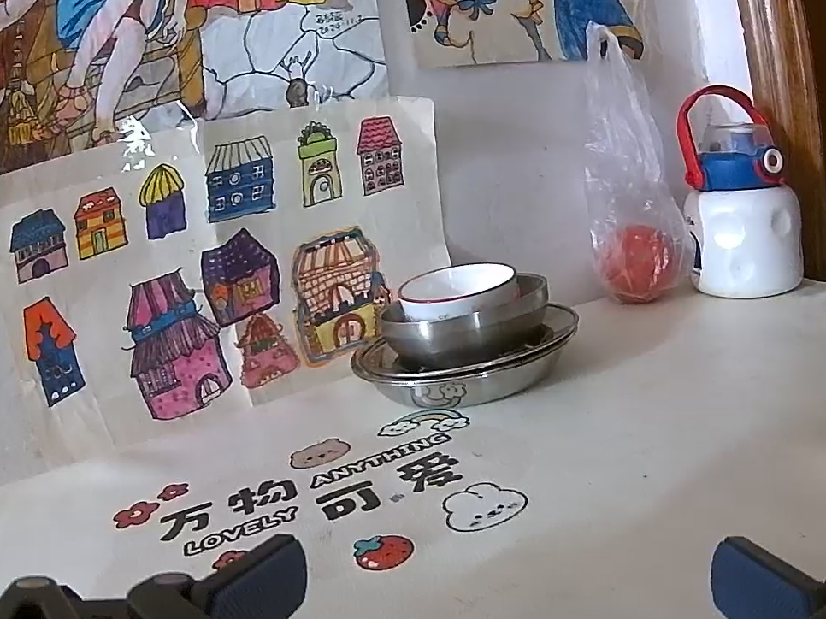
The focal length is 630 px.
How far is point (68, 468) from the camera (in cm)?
41.4
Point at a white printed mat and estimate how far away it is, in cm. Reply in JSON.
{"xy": [673, 479], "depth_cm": 30.1}
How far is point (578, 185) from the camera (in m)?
0.59
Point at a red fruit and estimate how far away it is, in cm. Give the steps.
Location: (640, 266)
Edge pixels: (605, 280), (673, 246)
Size in pixels = √((673 - 605)² + (280 - 246)²) = 76 px
Real size ≈ 6.9 cm
Distance = focal length × real size / size in pixels = 630 × 6.9 / 76 = 57.2 cm
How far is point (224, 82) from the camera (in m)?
0.41
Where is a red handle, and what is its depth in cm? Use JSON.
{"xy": [685, 140], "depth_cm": 52.4}
